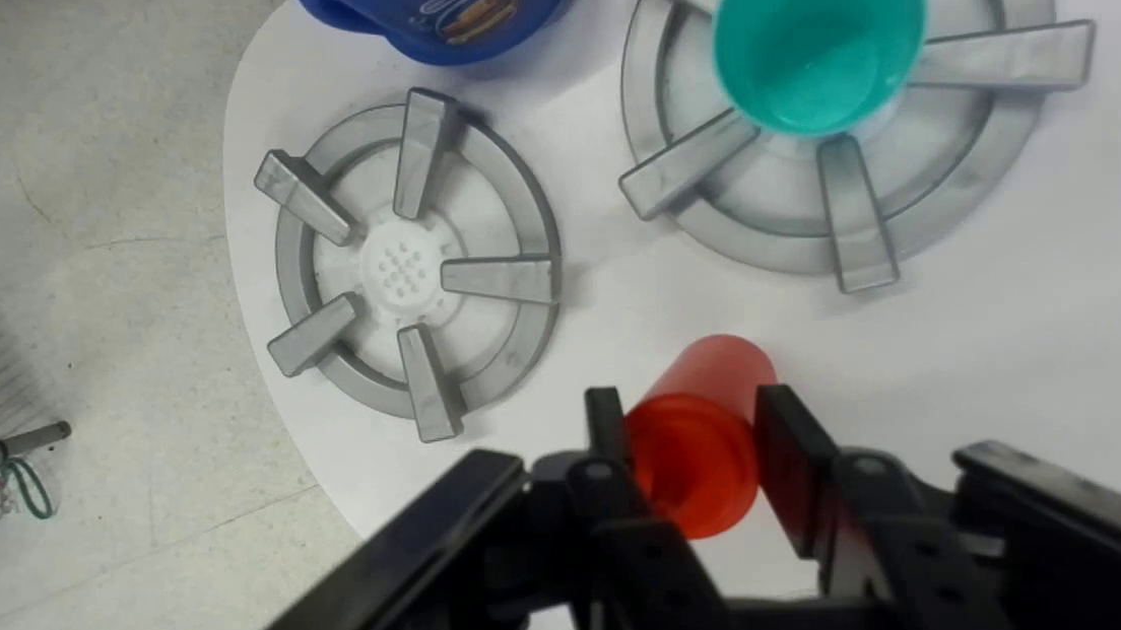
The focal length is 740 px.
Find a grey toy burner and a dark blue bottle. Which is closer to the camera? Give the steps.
Grey toy burner: pixel (441, 253), depth ≈ 30.1 cm
Dark blue bottle: pixel (450, 29), depth ≈ 24.5 cm
Compare the depths: 24.5 < 30.1
Answer: dark blue bottle
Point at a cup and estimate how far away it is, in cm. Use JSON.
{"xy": [815, 53], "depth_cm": 23.5}
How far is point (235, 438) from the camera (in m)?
0.96
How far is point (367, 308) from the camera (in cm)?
32.0
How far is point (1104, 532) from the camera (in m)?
0.10
